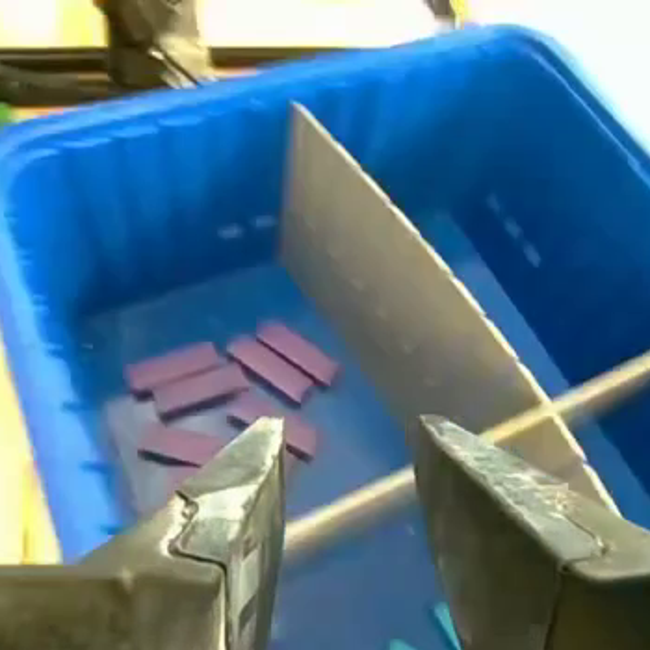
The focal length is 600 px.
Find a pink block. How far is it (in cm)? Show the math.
Pixel: (194, 359)
Endpoints: (127, 381), (215, 353)
Span in the image = √((215 − 127)² + (381 − 353)²) = 92 px
Physical span ≈ 7.7 cm
Distance from the camera = focal length × physical span ÷ span in the image = 600 × 7.7 ÷ 92 = 50.2 cm
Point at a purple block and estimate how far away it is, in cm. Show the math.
Pixel: (279, 337)
Endpoints: (262, 325), (334, 376)
Span in the image = √((334 − 262)² + (376 − 325)²) = 88 px
Physical span ≈ 7.7 cm
Distance from the camera = focal length × physical span ÷ span in the image = 600 × 7.7 ÷ 88 = 52.5 cm
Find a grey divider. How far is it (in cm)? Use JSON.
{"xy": [441, 363], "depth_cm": 41.4}
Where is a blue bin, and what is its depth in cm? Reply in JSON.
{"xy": [123, 192], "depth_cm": 41.6}
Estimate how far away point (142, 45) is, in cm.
60.4
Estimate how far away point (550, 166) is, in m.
0.474
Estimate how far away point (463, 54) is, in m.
0.447
